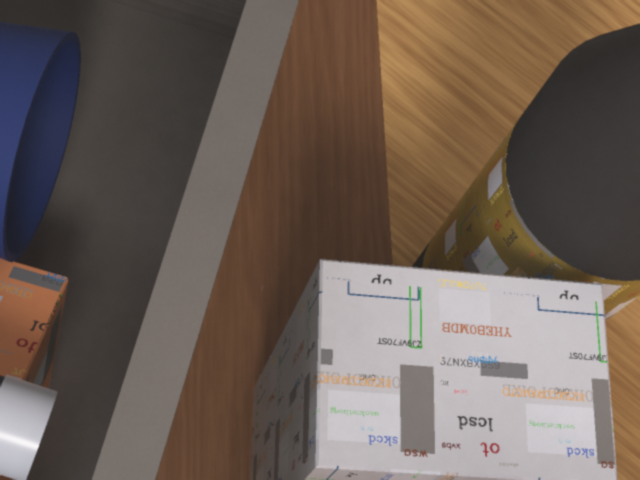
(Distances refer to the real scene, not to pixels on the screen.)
distance point x=290, y=435 and point x=509, y=218
0.106 m
Give the depth of point x=115, y=249 relative to the camera.
0.518 m
Depth estimate for point x=577, y=360, please.
0.367 m
